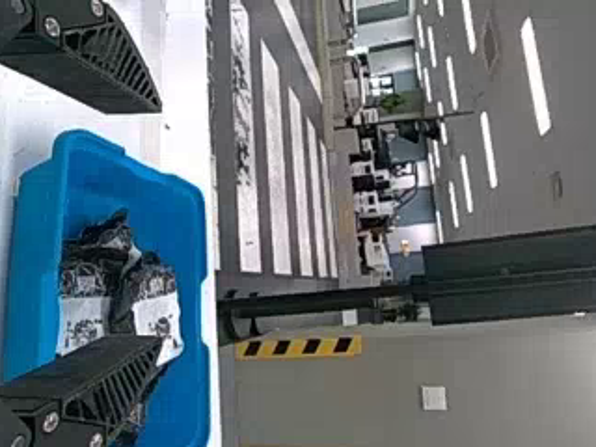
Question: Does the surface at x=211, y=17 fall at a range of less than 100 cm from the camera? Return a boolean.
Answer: false

